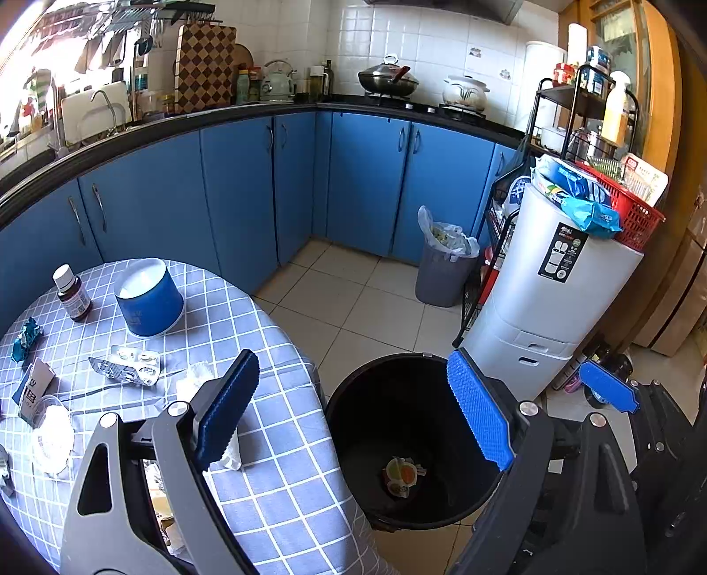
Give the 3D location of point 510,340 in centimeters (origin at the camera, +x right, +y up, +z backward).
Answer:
(43.4, -15.2, -65.1)

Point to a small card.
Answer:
[36,385]

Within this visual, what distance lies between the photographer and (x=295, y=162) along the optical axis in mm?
1116

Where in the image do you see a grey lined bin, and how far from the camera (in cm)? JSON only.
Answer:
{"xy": [444, 266], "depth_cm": 109.0}

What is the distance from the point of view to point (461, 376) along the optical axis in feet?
0.32

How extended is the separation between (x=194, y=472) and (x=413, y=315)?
3.877ft

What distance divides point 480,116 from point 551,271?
104.8 centimetres

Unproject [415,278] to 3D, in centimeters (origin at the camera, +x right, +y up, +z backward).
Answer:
(32.5, 3.3, -138.8)

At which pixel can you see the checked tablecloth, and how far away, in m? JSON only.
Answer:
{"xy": [248, 319], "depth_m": 0.272}

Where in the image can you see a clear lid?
[51,438]

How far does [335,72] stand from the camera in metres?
1.39

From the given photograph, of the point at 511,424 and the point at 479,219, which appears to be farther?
the point at 479,219

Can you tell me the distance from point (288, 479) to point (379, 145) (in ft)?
4.09

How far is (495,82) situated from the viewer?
111.4cm

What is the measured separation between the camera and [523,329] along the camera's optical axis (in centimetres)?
61.6

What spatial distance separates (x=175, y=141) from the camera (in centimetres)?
52.1

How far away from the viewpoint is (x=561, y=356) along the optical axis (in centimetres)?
61.2

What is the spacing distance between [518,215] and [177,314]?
81.0 cm

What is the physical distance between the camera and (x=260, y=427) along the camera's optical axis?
0.19 meters

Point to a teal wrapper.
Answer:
[24, 339]

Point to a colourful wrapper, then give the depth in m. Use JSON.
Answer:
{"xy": [401, 476], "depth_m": 0.387}

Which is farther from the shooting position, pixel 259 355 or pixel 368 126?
pixel 368 126

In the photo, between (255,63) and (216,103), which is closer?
(216,103)
